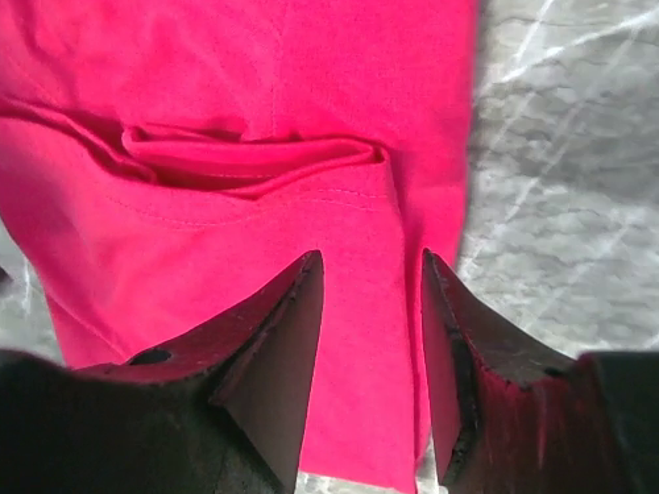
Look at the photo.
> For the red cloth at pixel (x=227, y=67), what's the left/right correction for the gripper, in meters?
Left: 0.05 meters
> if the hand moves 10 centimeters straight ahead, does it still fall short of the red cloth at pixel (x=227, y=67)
No
